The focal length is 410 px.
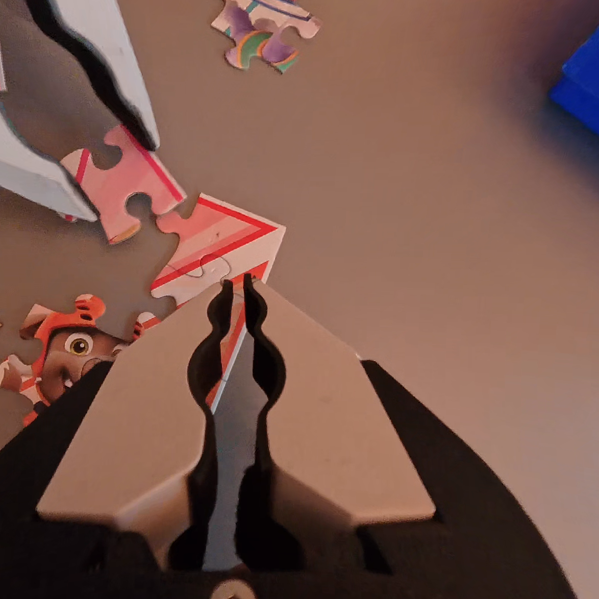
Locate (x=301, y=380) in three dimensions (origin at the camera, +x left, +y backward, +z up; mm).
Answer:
(0, -90, -18)

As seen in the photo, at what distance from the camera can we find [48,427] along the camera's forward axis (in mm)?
70

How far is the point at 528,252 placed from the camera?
0.630 feet

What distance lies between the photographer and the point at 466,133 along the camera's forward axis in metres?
0.199

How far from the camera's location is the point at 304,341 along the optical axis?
102 mm

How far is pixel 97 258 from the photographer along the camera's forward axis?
151 mm

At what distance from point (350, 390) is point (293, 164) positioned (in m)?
0.117

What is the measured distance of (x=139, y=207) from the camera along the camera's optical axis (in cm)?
15.9

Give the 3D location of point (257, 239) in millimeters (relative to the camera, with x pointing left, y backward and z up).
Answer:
(18, -167, 24)

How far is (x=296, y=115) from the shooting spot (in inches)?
7.20

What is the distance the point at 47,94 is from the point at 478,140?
0.608ft

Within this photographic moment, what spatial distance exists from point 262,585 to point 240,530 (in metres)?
0.105

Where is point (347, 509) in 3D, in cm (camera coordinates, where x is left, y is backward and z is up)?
(-0.7, -6.4, -3.3)

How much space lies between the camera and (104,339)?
145mm

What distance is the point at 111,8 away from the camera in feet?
0.381
